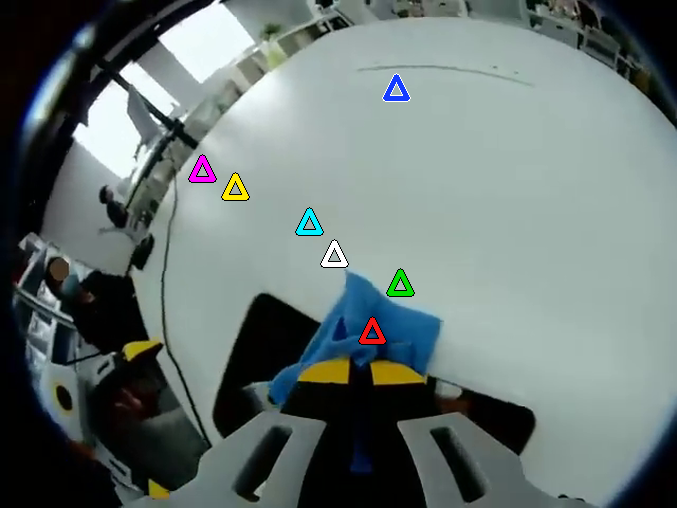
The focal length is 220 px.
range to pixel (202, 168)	37.1 cm
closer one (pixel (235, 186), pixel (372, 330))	pixel (372, 330)
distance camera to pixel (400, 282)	14.6 cm
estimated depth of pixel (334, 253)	17.2 cm
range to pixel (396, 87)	23.2 cm
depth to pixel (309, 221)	19.3 cm
